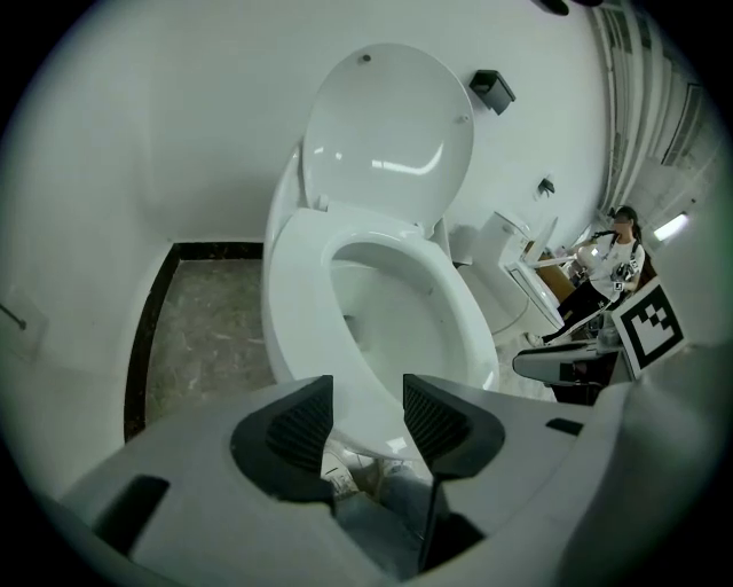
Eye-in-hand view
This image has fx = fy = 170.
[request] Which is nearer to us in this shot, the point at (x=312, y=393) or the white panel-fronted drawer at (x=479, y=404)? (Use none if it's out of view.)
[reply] none
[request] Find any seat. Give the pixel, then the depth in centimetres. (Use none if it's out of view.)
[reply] (x=296, y=298), 17.7 centimetres
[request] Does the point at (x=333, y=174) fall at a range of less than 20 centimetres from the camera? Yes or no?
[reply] No
